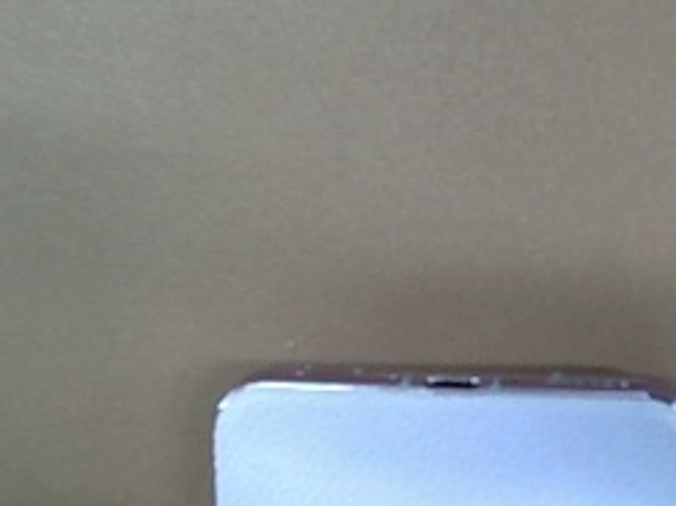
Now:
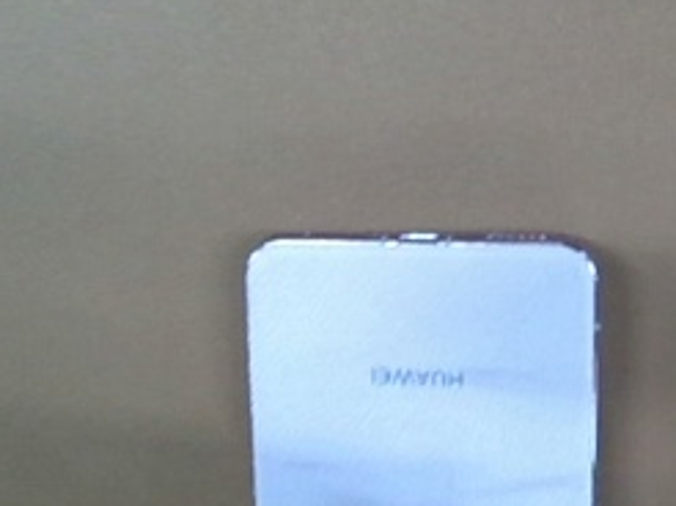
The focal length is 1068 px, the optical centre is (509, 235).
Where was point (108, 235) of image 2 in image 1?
[34, 363]
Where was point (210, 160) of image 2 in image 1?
[172, 267]
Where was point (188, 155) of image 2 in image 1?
[143, 259]
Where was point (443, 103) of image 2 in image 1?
[488, 194]
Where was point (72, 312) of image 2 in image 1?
out of view
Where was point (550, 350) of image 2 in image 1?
out of view
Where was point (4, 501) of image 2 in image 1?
out of view
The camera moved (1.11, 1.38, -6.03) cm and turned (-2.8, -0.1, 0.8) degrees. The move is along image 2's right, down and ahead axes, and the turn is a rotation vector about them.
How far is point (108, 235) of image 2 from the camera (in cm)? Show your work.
In image 1: (34, 363)
Lens distortion: small
Corrected for the turn = (34, 363) rotated by (2.8, 0.1, -0.8) degrees = (40, 317)
Disparity in y = 317 - 235 = 82 px
Pixels from centre = 317 - 235 = 82 px
Depth = (focal length * move down - pixels from centre * move ahead) / disparity = (1068 * 1.38 - 82 * (-6.03)) / 82 = (1473.84 - (-494.46)) / 82 = 1968.3 / 82 = 24.0 cm
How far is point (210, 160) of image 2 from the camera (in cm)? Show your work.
In image 1: (172, 267)
Lens distortion: small
Corrected for the turn = (172, 267) rotated by (2.8, 0.1, -0.8) degrees = (174, 219)
Disparity in y = 219 - 160 = 59 px
Pixels from centre = 219 - 235 = -16 px
Depth = (focal length * move down - pixels from centre * move ahead) / disparity = (1068 * 1.38 - (-16) * (-6.03)) / 59 = (1473.84 - 96.48) / 59 = 1377.36 / 59 = 23.3 cm
